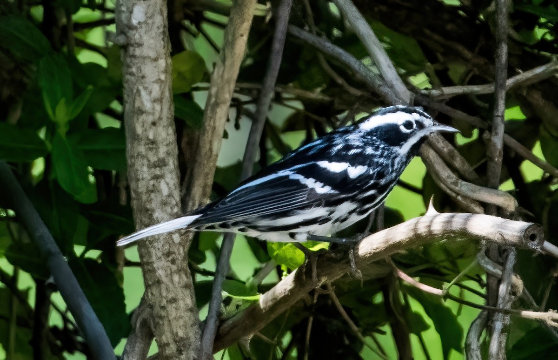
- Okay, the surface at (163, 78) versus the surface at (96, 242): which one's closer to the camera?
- The surface at (163, 78).
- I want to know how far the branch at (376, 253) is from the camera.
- ~33.8 cm.
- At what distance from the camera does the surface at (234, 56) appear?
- ~37.5 cm.
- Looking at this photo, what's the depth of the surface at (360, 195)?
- ~37.9 cm.
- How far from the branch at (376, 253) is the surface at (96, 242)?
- ~13.8 cm.
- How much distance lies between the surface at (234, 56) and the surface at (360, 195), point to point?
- ~7.5 cm.
